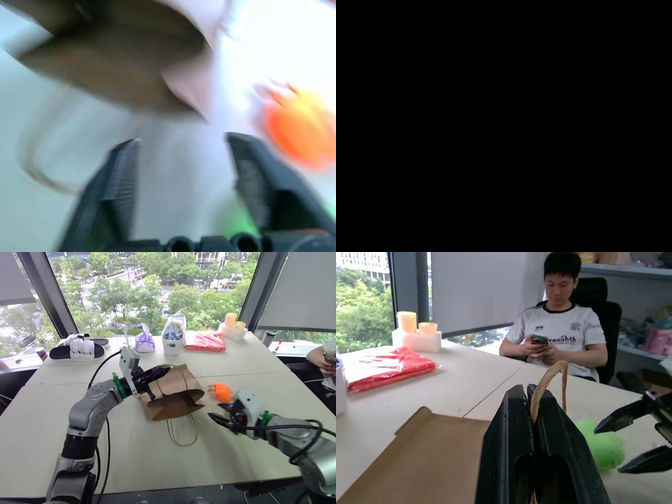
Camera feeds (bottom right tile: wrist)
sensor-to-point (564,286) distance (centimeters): 104.4
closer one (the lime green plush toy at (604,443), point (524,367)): lime green plush toy at (604,443)
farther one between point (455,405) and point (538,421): point (455,405)
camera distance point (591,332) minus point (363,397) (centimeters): 66.2
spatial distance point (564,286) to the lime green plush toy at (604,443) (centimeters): 94.2
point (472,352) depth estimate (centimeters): 76.8
